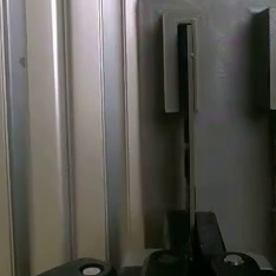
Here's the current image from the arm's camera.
i need the depth for the point at (85, 235)
(Unit: m) Roughly is fine.

0.20 metres

I want to know how far the point at (69, 19) is from the camera. (Unit: m) Roughly is fine.

0.19 metres

Estimate the distance from the camera to the point at (59, 90). (Unit: m) Roughly is fine.

0.19 metres

Tell me how far it is between the point at (85, 235) and the point at (47, 32). (Unit: m) Roughly is fine.

0.09 metres

the depth at the point at (47, 32) in m? Roughly is fine.

0.19 metres

